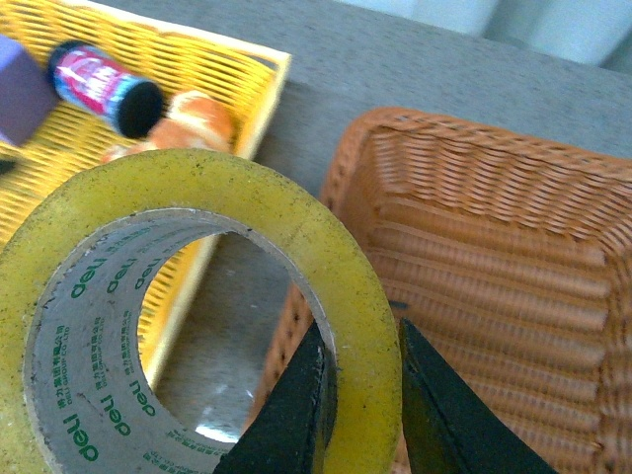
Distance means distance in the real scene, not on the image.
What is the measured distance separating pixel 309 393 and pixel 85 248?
60 mm

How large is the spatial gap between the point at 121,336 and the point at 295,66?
0.300 meters

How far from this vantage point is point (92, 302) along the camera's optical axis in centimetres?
10.6

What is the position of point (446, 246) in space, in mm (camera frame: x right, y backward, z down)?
(93, -279, 3)

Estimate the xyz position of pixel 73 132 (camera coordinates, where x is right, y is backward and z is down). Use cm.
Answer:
(-19.9, -31.9, -8.9)

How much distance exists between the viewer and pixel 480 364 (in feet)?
0.829

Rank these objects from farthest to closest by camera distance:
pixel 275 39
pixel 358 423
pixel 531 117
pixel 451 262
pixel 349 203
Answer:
pixel 275 39, pixel 531 117, pixel 451 262, pixel 349 203, pixel 358 423

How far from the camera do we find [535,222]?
11.13 inches

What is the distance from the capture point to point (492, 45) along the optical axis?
364 mm

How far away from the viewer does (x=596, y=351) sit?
0.255 meters

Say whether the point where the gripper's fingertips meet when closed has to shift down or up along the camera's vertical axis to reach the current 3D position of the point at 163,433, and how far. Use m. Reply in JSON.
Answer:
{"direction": "down", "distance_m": 0.036}

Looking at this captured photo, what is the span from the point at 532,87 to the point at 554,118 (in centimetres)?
3.5

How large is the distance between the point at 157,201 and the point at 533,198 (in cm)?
26.0

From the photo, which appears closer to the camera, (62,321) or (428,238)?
(62,321)

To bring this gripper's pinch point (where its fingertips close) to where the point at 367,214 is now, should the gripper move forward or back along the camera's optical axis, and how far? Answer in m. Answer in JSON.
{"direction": "forward", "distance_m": 0.175}

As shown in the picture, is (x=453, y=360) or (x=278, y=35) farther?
(x=278, y=35)

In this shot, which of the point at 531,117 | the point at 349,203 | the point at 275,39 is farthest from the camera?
the point at 275,39

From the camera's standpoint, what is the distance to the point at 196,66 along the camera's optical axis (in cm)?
29.8

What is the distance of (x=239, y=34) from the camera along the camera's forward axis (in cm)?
36.8

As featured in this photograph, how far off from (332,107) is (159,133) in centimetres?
14.9

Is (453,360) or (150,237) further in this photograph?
(453,360)

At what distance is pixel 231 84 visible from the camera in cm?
29.7

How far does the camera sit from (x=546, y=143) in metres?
0.243

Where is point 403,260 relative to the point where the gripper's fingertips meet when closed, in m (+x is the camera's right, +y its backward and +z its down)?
(0.053, -0.176, -0.010)

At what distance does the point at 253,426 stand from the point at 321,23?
1.288 ft

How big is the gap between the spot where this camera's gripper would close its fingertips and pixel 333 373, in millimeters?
19

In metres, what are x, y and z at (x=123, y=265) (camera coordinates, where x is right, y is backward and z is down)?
(-0.054, -0.109, 0.006)
